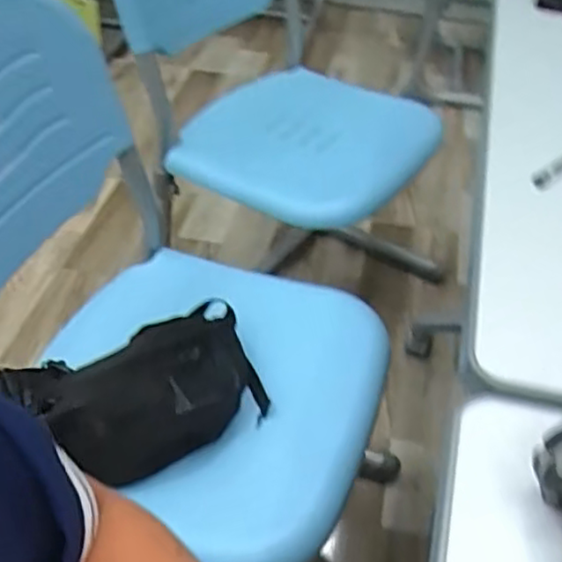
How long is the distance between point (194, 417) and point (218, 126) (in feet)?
1.896

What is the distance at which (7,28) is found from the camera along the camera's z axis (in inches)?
26.01

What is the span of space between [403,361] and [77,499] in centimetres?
98.8

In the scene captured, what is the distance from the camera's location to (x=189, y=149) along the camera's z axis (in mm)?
1071

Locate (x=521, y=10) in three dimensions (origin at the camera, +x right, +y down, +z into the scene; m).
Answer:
(0.249, -0.278, 0.746)

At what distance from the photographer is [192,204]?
4.781 ft

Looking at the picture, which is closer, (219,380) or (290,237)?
(219,380)

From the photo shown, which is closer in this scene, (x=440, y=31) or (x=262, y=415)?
(x=262, y=415)

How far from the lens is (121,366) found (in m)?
0.620

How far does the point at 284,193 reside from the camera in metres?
0.993

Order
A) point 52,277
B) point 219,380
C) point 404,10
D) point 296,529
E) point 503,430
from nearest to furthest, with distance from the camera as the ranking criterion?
point 503,430 < point 296,529 < point 219,380 < point 52,277 < point 404,10

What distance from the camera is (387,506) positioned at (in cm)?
101.2

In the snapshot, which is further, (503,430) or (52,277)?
(52,277)

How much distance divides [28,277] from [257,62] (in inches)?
38.08

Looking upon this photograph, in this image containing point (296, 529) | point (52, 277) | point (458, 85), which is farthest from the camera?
point (458, 85)

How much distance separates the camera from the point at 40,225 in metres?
0.739

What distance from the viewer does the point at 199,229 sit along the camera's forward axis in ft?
4.750

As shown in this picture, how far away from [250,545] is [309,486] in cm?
8.7

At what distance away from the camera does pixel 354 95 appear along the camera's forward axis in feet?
3.783

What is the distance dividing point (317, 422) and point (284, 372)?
72 millimetres

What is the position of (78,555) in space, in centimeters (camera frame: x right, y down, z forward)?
(-8.4, 11.3, 27.2)

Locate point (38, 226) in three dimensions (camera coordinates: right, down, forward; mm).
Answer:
(-258, -56, 738)

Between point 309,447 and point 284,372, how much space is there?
0.317 ft
